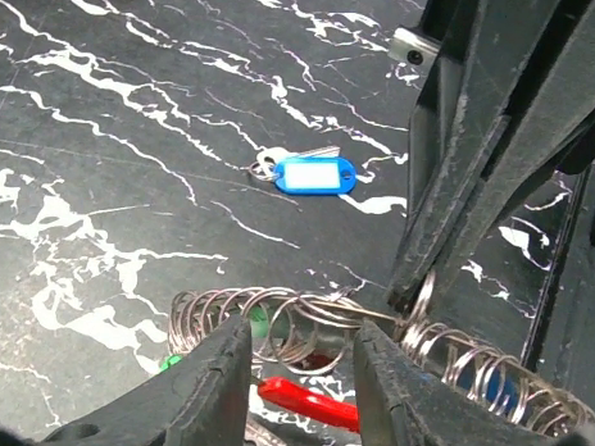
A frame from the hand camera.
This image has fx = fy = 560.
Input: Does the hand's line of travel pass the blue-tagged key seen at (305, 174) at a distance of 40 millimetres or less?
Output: Nope.
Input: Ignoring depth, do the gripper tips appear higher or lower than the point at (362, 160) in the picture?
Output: Lower.
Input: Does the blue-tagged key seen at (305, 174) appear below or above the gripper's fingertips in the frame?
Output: Above.
